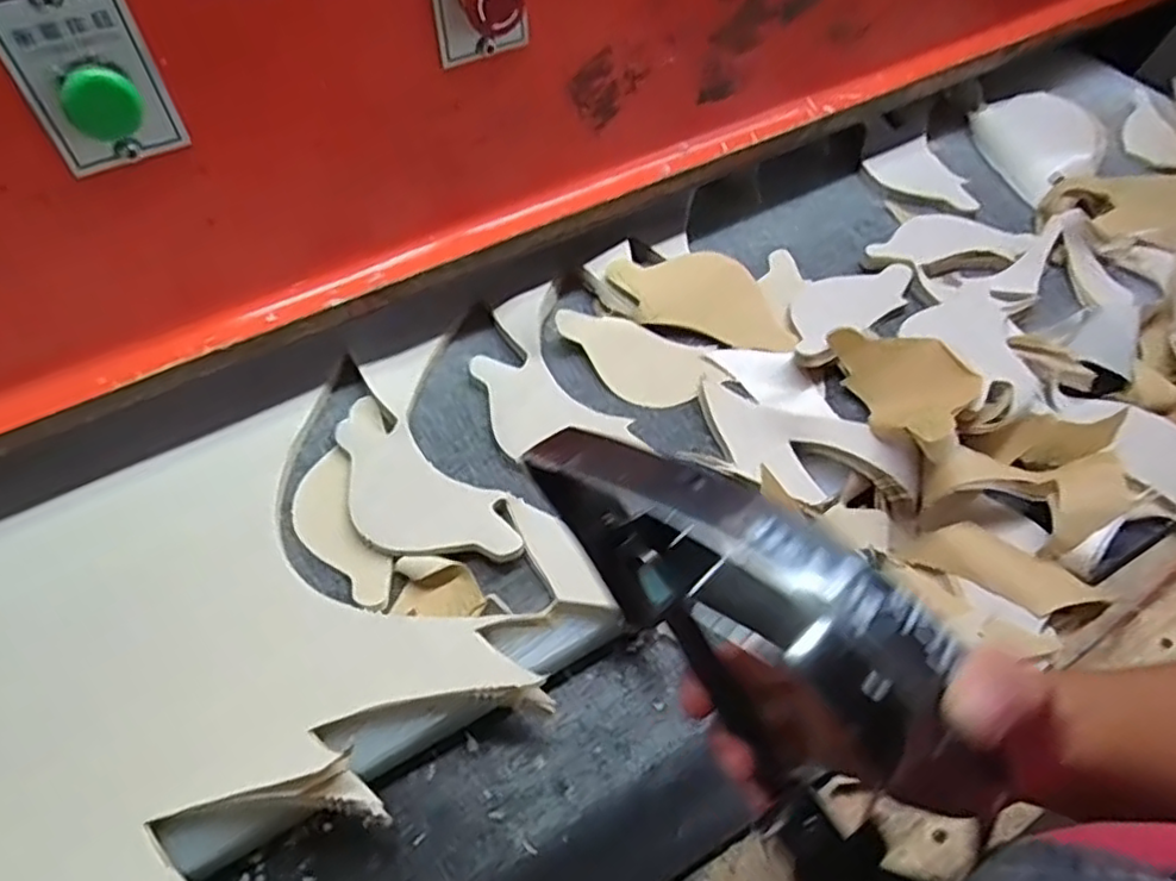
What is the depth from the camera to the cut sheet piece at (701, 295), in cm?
62.6
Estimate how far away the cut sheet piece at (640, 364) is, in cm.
60.0
